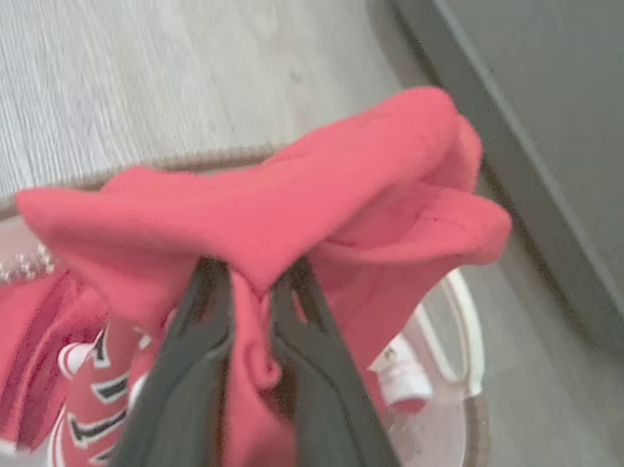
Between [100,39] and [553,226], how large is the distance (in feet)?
1.422

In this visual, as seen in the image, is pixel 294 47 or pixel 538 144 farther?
pixel 294 47

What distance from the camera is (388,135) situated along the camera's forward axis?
0.111 m

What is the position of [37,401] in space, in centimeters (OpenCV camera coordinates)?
(-15.6, 9.6, 29.2)

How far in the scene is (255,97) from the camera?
50.5cm

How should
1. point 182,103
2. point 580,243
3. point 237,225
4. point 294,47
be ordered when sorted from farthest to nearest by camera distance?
point 294,47
point 182,103
point 580,243
point 237,225

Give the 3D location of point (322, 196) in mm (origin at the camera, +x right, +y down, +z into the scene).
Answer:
(2, -7, 100)

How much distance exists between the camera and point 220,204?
3.77 inches

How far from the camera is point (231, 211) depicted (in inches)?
3.74

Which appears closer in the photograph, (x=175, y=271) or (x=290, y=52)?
(x=175, y=271)

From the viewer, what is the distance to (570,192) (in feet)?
1.306

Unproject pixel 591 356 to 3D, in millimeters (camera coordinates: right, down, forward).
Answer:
(256, 113, 513)

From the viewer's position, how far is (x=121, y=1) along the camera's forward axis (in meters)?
0.496

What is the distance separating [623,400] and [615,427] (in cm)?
2.7

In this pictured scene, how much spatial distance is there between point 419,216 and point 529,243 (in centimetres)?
45.0

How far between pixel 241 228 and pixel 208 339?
0.069ft

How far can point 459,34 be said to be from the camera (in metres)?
0.439

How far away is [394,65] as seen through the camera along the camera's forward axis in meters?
0.566

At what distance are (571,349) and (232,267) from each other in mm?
497

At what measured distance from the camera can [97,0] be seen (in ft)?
1.605

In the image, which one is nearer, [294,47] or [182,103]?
[182,103]

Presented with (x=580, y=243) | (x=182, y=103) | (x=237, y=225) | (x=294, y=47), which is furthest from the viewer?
(x=294, y=47)
